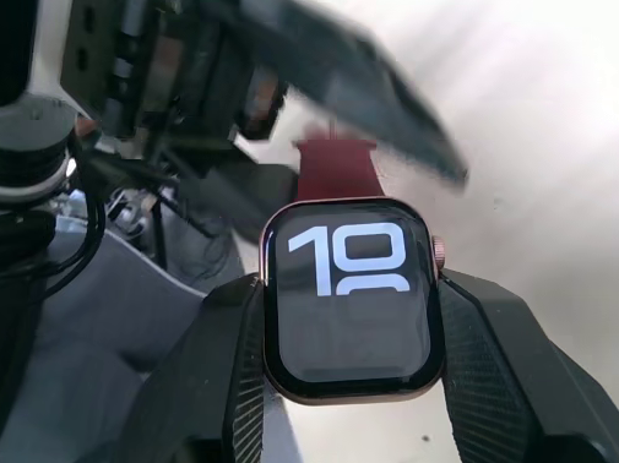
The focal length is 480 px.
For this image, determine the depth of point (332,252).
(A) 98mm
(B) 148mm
(A)
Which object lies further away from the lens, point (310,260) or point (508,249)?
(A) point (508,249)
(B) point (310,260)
(A)
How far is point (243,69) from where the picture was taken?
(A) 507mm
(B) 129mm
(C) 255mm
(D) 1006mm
(B)
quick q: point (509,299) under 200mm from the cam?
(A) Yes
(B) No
(A)
